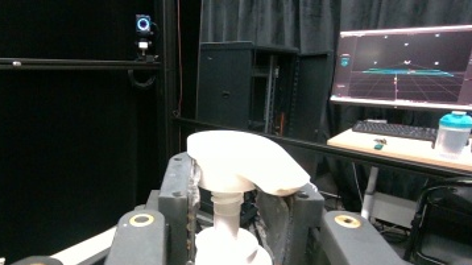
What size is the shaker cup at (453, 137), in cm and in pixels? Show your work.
True size ≈ 16.0 cm
Edge pixels: (450, 156), (458, 111)
Size in the image = √((458 − 450)² + (156 − 111)²) = 46 px
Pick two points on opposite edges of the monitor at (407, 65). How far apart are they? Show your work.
True size ≈ 35.2 cm
Edge pixels: (406, 107), (409, 28)
Size in the image = √((409 − 406)² + (107 − 28)²) = 79 px
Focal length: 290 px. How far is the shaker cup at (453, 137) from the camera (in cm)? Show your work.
Depth = focal length × true size / size in the image = 290 × 16.0 / 46 = 100.9 cm
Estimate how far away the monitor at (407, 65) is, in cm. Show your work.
Depth = focal length × true size / size in the image = 290 × 35.2 / 79 = 129.2 cm
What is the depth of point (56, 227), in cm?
141.2
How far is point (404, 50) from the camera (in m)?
1.30
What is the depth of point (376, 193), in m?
1.54
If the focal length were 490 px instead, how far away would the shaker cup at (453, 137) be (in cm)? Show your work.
Depth = focal length × true size / size in the image = 490 × 16.0 / 46 = 170.4 cm
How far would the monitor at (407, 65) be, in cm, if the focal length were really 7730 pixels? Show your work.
Depth = focal length × true size / size in the image = 7730 × 35.2 / 79 = 3444.3 cm
